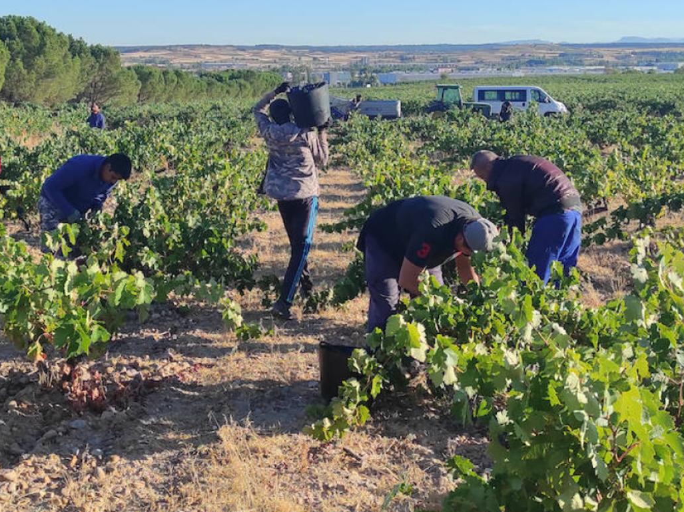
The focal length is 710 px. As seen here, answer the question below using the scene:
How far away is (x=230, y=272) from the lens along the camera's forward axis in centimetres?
584

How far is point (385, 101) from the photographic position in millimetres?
31944

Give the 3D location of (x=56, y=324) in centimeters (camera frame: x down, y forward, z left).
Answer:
(35, 357, 144)

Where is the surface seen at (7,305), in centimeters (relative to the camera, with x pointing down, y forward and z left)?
(24, 335, 158)

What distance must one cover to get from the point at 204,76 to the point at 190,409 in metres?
59.6

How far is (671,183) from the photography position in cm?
843

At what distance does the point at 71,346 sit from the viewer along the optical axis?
345 centimetres

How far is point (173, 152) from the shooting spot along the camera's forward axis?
11358 mm

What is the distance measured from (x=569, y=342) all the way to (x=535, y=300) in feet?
3.67

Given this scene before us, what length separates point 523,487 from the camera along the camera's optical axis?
217 cm

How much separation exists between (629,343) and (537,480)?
0.89 m

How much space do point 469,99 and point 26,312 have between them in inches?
1527

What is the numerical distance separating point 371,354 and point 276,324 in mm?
1565

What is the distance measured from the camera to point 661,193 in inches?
315

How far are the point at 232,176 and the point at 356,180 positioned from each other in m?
6.37

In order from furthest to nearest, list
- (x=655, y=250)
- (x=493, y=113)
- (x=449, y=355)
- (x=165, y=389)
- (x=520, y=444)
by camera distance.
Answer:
(x=493, y=113), (x=655, y=250), (x=165, y=389), (x=449, y=355), (x=520, y=444)

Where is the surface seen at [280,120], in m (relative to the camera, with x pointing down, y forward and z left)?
(-1.01, 5.30, 0.46)

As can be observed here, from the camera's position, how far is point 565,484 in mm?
1951

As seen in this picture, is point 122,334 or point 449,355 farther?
point 122,334

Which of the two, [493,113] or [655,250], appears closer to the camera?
[655,250]

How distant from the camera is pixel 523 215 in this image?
16.5ft

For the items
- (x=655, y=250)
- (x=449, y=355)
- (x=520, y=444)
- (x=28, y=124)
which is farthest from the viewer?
(x=28, y=124)
